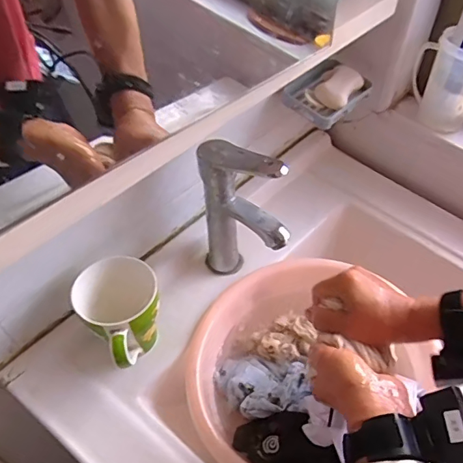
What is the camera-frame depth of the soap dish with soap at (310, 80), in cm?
67.6
